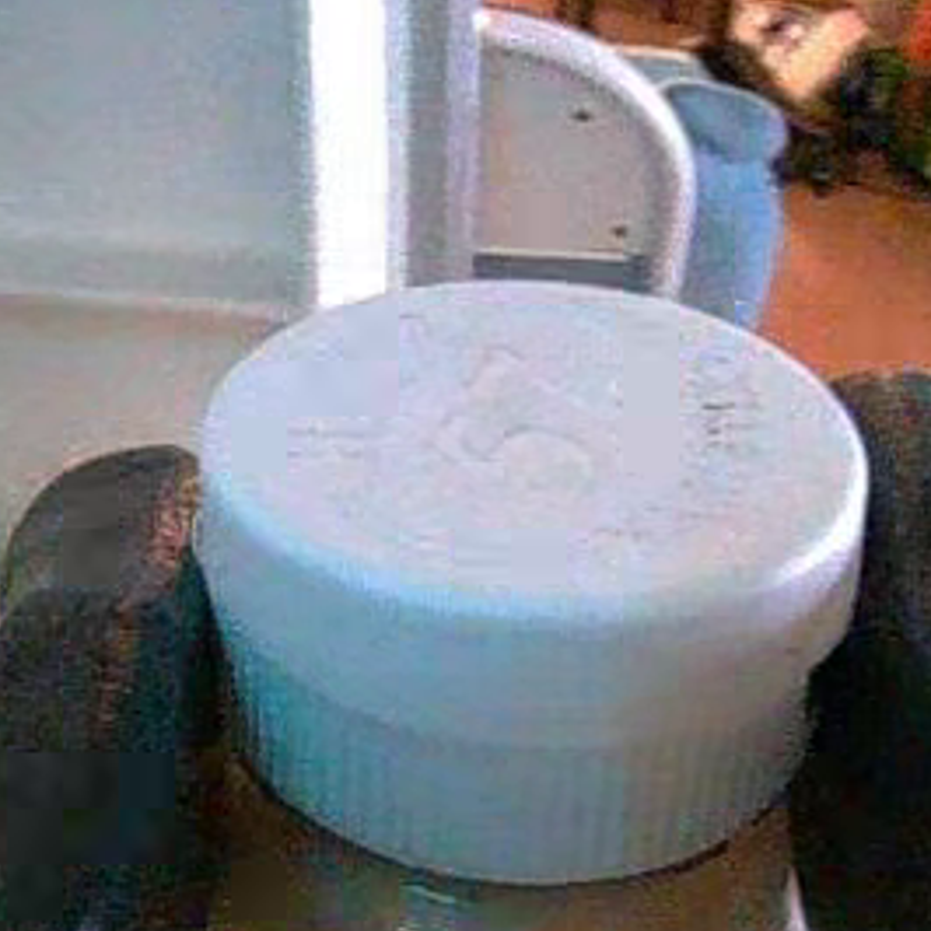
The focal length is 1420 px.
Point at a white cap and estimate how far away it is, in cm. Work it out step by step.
Position in the image: (526, 533)
Edges: (208, 582), (852, 582)
Span in the image = 852 - 208 = 644 px
Real span ≈ 3.4 cm
Depth = focal length * real span / span in the image = 1420 * 3.4 / 644 = 7.5 cm
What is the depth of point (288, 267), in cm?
70.8
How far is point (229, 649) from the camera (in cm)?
7.8
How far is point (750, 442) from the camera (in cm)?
7.8
